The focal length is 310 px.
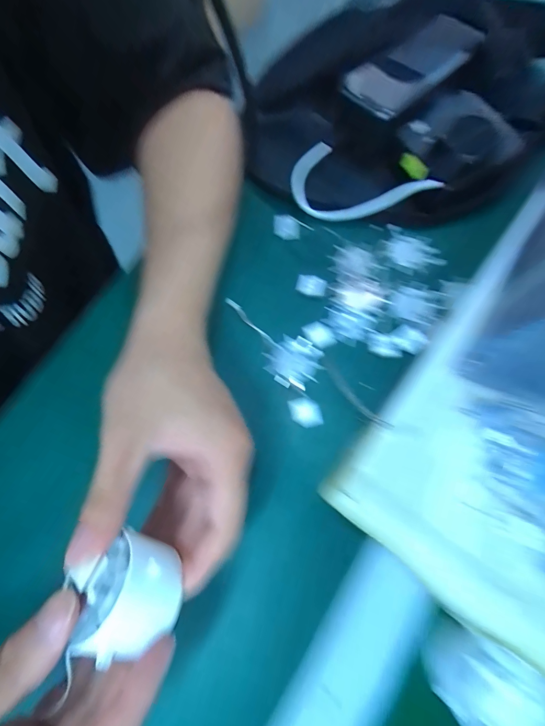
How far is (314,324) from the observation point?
0.864 ft

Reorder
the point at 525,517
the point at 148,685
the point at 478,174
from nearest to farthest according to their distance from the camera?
the point at 148,685
the point at 525,517
the point at 478,174

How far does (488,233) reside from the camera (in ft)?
0.90

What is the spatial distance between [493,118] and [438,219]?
0.251ft

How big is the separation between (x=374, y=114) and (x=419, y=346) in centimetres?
19.4

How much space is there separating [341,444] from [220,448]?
0.10m

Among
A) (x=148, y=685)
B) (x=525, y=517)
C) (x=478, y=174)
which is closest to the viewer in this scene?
(x=148, y=685)

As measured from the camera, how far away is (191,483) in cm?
19.7

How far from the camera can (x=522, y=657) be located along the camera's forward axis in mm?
169

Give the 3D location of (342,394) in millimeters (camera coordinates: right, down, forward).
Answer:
(52, 25, 237)

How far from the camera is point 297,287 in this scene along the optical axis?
0.28 metres

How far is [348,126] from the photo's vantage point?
0.962ft

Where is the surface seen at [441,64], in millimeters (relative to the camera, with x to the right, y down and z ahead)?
(143, -253, 290)

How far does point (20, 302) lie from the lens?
221mm

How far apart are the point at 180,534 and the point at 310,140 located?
0.35 m

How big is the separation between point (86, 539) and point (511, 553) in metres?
0.23

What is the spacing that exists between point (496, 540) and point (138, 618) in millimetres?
202

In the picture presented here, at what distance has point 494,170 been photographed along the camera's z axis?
27.3 cm

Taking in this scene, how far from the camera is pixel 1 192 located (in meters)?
0.19

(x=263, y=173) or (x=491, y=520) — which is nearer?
(x=491, y=520)

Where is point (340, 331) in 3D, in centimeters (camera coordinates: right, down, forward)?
(5.5, -2.4, 26.0)

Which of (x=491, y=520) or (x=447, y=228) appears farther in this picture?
(x=447, y=228)

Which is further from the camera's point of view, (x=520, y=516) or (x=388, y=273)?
(x=388, y=273)
